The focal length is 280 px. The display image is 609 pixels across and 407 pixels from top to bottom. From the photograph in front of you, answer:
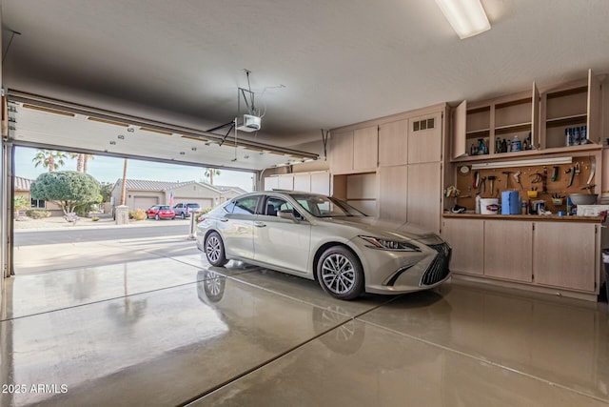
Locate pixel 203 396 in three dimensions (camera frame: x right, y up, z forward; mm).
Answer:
(-566, -1074, 1586)

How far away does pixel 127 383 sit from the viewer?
1.69 meters

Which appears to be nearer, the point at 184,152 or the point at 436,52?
the point at 436,52

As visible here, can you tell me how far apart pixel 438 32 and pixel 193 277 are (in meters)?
4.27

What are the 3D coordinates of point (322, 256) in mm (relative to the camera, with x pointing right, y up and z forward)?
(216, -653, 3477)

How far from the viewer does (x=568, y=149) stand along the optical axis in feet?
12.5

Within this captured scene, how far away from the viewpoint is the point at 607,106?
3.75 meters

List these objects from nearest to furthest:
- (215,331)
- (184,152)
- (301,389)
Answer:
(301,389) < (215,331) < (184,152)

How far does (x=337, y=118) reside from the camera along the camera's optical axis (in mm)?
5684

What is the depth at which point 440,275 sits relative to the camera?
3312 millimetres

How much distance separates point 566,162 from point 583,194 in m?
0.62

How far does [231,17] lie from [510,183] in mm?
4610

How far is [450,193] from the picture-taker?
4.76m

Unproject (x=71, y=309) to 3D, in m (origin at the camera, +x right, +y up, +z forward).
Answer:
(-2.36, -1.07, 2.88)

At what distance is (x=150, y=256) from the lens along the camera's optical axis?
230 inches

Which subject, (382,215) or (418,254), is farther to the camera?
(382,215)

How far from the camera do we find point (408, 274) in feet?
10.0

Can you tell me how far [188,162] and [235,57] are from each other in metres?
5.51

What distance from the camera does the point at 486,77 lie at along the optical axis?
377 cm

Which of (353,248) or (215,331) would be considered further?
(353,248)

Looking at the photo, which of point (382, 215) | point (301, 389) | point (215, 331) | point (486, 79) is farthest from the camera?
point (382, 215)

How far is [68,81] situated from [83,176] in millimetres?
18899

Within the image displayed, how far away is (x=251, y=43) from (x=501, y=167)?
4224 millimetres
